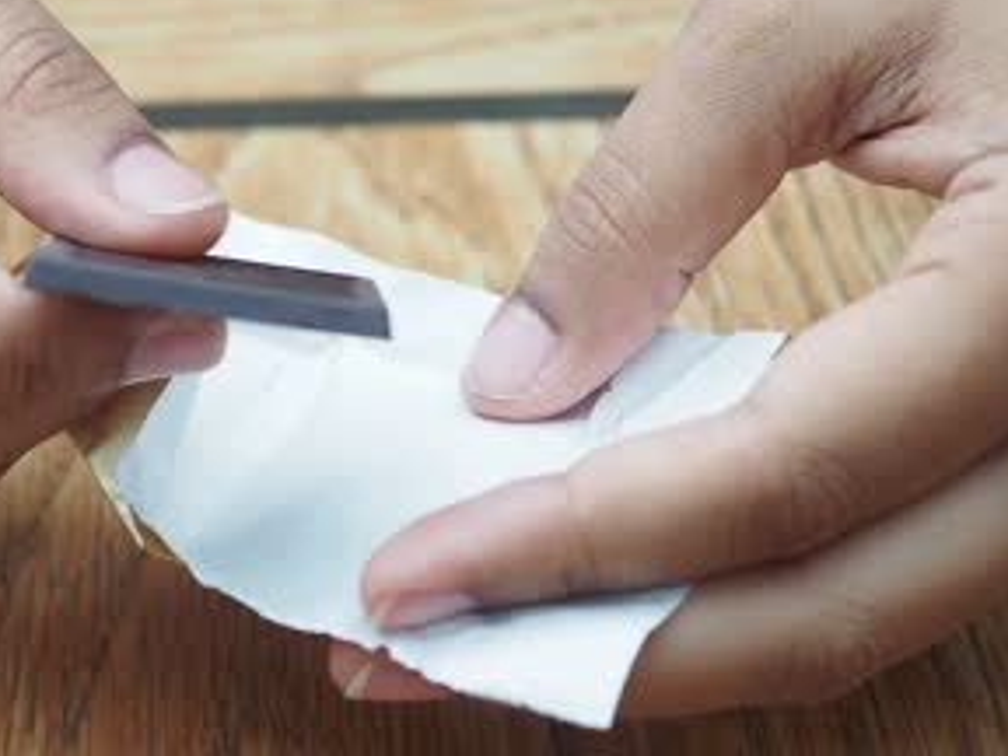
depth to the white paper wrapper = 36.1cm
